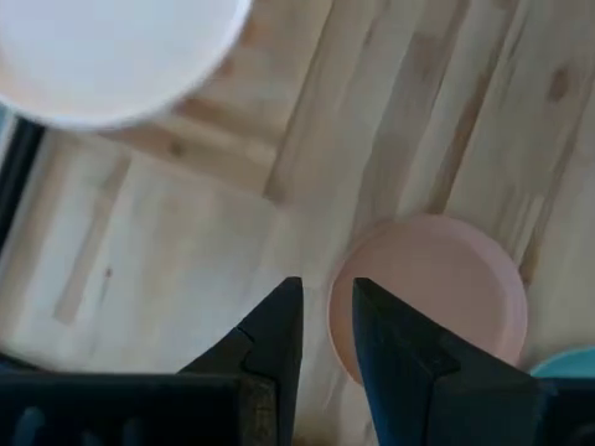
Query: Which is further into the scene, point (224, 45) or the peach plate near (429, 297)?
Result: The peach plate near (429, 297).
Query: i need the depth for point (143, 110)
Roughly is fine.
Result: 218 mm.
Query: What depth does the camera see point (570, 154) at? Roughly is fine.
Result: 397 mm.
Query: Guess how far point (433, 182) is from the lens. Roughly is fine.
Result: 400 mm.
